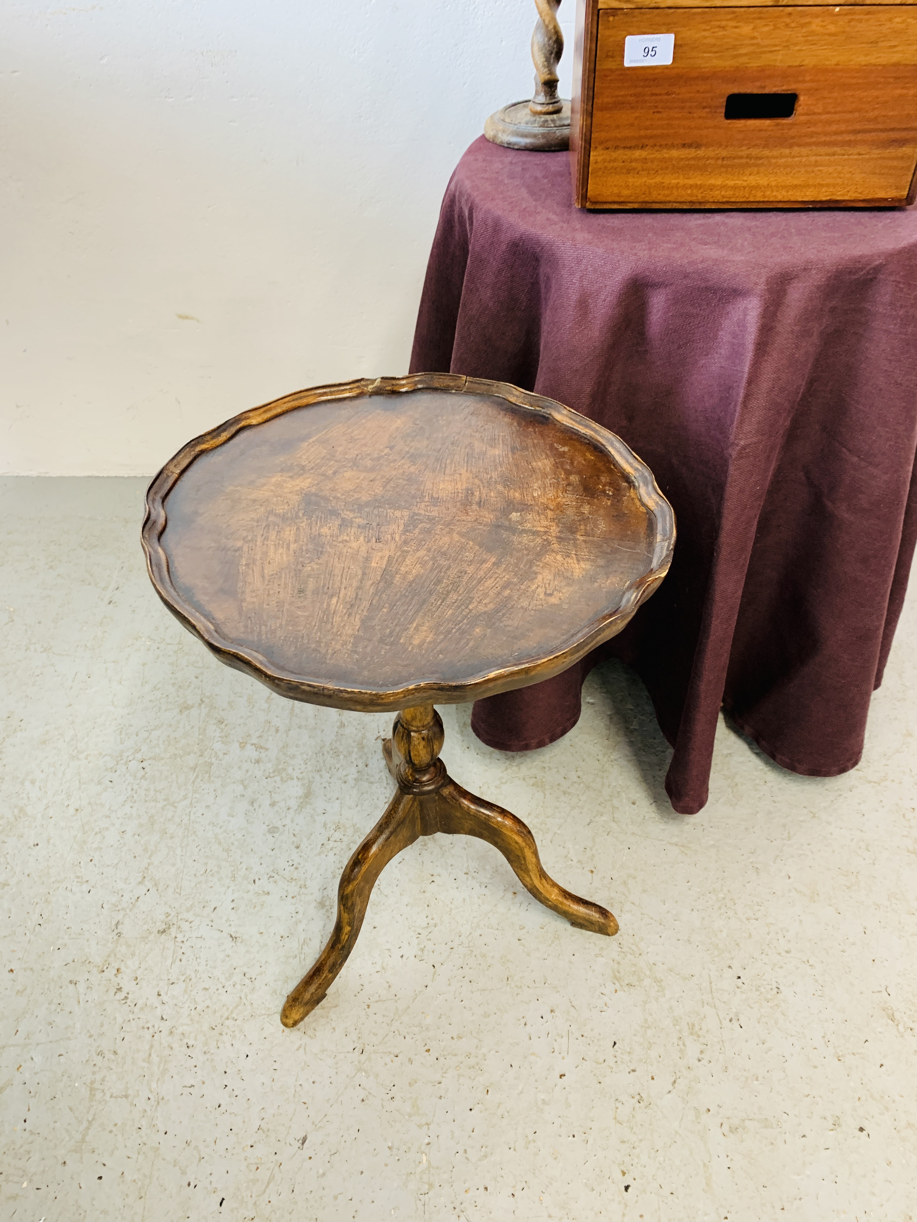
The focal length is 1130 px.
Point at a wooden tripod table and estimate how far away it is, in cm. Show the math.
Location: (407, 579)
Edges: (354, 384), (579, 926)
Apparent span = √((579 - 354)² + (926 - 384)²) = 587 px
True span ≈ 57.6 cm
Distance = focal length × true span / apparent span = 1130 × 57.6 / 587 = 110.9 cm
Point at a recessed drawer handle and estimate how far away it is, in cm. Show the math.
Location: (760, 105)
Edges: (727, 106), (795, 104)
Apparent span = √((795 - 727)² + (106 - 104)²) = 68 px
True span ≈ 7.4 cm
Distance = focal length × true span / apparent span = 1130 × 7.4 / 68 = 123.0 cm
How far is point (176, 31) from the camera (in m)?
1.738
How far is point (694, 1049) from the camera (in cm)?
132.5
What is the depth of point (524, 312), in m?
1.324
